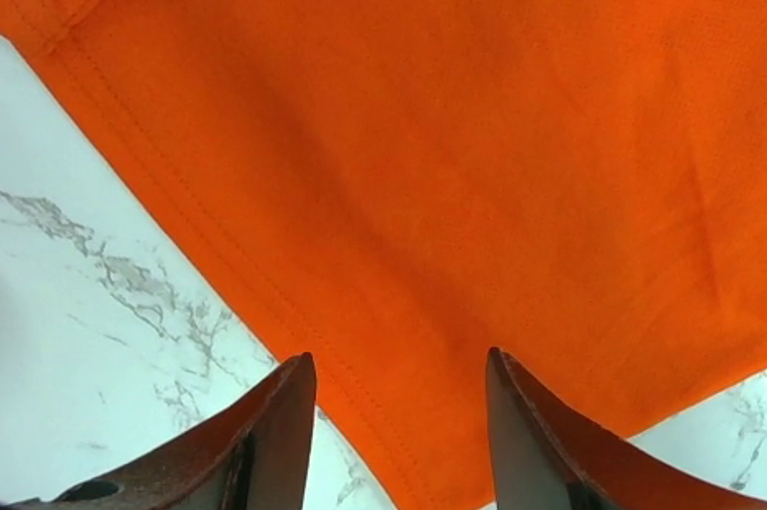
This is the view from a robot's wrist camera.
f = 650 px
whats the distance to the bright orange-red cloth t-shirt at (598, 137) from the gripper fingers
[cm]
10.3 centimeters away.
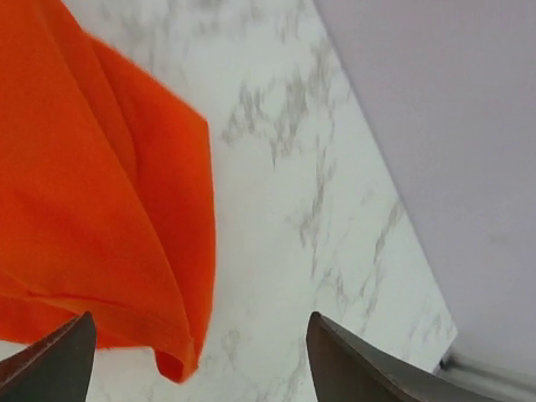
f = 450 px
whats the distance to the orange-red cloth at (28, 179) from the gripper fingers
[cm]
12.0 centimeters away.
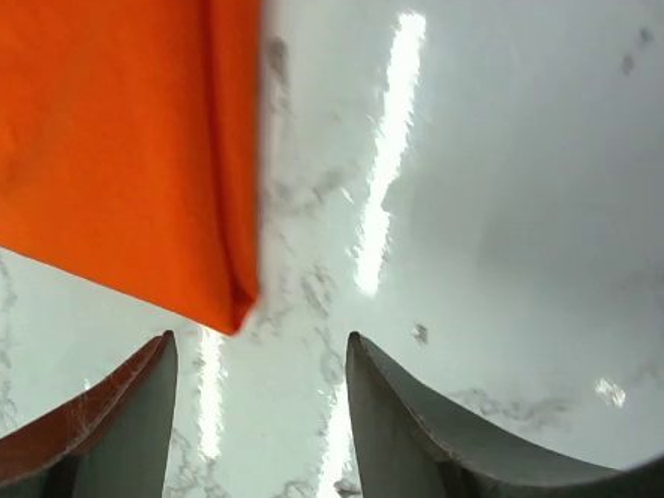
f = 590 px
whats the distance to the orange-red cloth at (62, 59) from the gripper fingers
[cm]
12.9 centimeters away.
